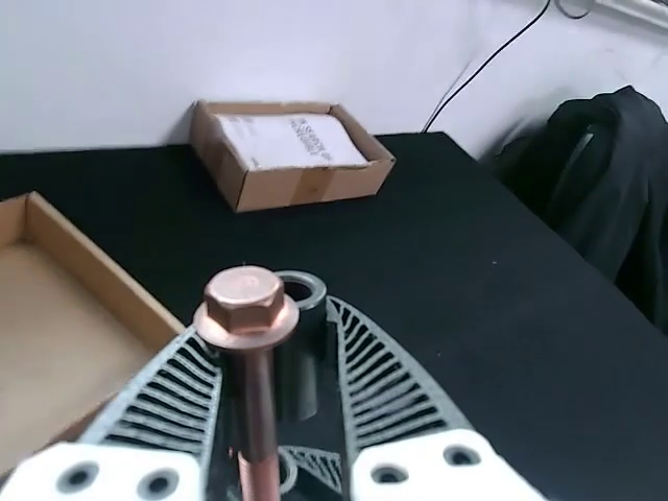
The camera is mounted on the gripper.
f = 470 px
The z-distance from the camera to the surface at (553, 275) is 67.0 centimeters.
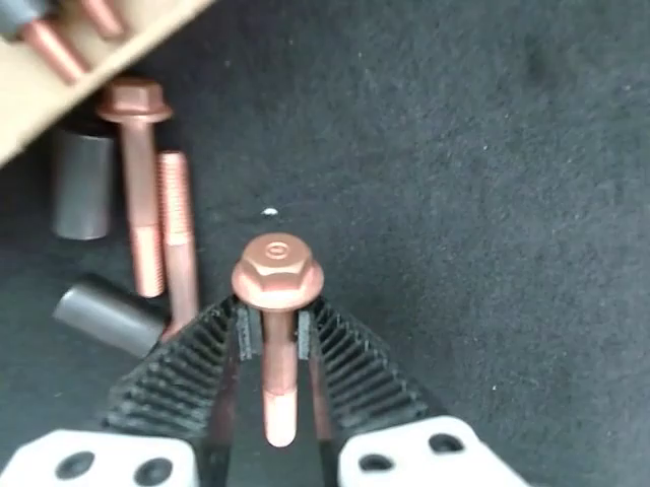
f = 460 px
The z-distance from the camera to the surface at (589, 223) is 15.2 centimeters.
